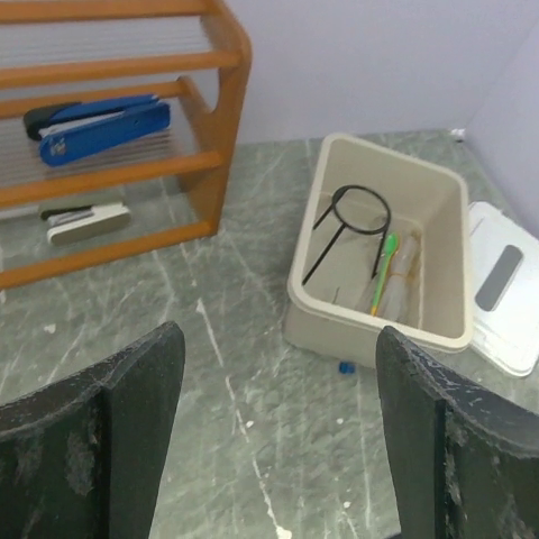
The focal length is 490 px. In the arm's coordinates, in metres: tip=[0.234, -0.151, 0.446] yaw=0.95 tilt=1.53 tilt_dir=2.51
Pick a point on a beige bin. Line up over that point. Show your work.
Beige bin: pixel (331, 326)
Spot straight below the gripper: (178, 536)
Gap right in the image ~ 0.130 m
Gap up in the image ~ 0.202 m
Image right, in the arm's axes = (cos(yaw), sin(yaw)) = (cos(0.95), sin(0.95)) = (0.582, 0.813)
Image up, in the arm's axes = (-sin(yaw), cos(yaw)) = (-0.813, 0.582)
Move = gap right * image right + gap up * image up = 0.130 * (0.582, 0.813) + 0.202 * (-0.813, 0.582) = (-0.089, 0.223) m
Target = tip + move = (0.234, -0.151) + (-0.089, 0.223) = (0.145, 0.072) m
Distance to move = sqrt((-0.089)**2 + 0.223**2) = 0.240 m
Lined up before moving (within 0.02 m)? 0.240 >= 0.02, so no
